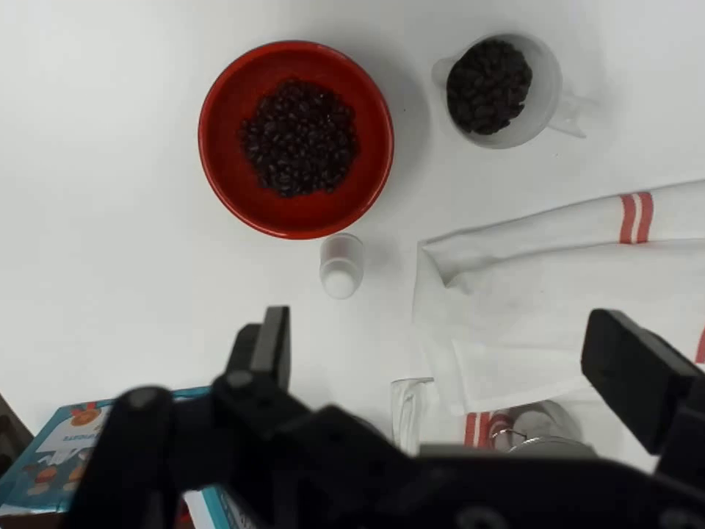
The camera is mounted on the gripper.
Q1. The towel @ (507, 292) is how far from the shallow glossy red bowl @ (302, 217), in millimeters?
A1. 202

